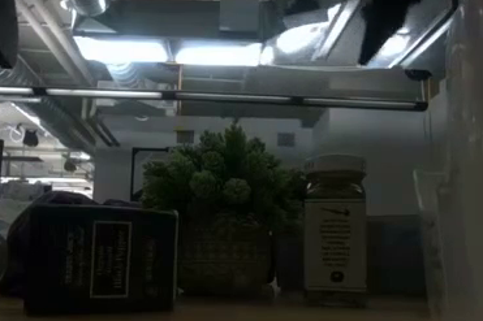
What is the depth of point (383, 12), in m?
0.470
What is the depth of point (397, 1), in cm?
46.4
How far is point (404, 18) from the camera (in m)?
0.526
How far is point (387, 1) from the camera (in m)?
0.468
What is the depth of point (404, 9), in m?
0.459
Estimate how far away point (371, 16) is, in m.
0.473
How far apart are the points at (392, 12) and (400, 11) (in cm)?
0.8
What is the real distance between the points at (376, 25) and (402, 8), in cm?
2.9
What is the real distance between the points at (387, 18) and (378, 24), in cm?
1.0
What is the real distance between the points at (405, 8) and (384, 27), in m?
0.027
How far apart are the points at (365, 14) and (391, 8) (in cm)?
8.0
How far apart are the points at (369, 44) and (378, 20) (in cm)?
2.6
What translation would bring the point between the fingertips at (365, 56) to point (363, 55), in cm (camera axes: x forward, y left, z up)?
2.2, -0.6, 0.9
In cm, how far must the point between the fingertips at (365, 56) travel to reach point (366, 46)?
2.9
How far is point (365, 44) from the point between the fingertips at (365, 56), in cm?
2.9
